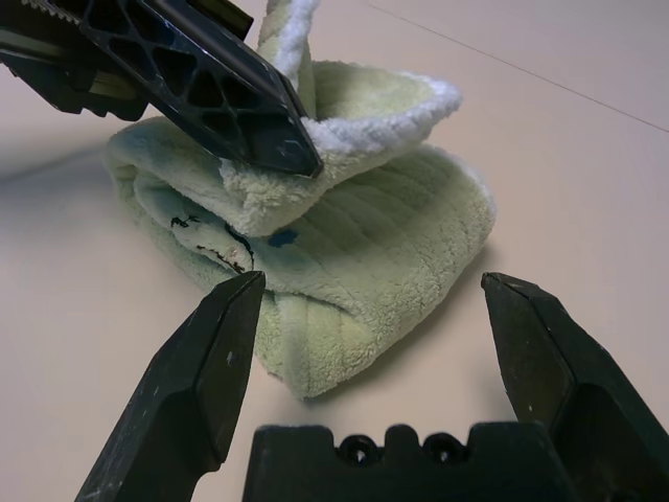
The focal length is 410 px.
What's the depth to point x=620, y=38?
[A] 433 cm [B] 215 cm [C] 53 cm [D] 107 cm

[C]

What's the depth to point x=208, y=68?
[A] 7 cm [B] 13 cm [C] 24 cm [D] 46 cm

[B]

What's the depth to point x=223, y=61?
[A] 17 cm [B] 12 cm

[B]

